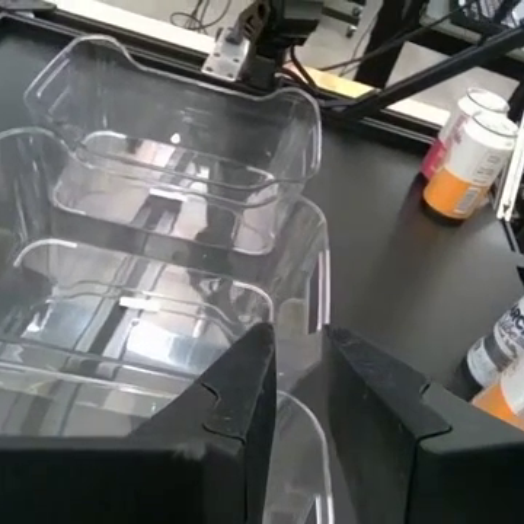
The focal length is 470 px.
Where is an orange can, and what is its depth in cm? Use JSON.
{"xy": [481, 146], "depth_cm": 53.0}
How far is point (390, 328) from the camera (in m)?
0.449
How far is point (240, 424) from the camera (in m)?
0.061
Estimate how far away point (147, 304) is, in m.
0.398
